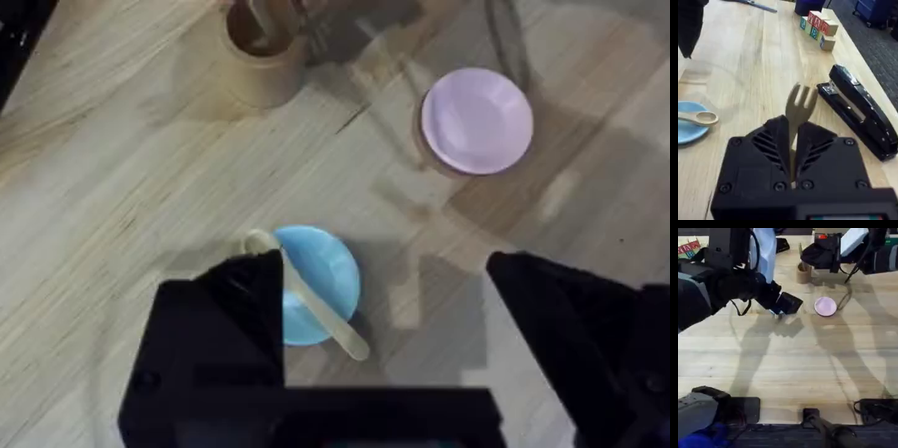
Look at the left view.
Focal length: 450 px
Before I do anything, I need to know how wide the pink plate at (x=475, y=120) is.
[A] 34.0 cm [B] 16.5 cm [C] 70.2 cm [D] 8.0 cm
D
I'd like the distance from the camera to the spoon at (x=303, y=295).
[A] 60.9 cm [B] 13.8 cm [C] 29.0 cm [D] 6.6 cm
C
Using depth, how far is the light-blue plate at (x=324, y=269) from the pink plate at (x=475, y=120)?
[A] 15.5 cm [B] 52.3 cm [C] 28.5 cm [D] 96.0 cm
A
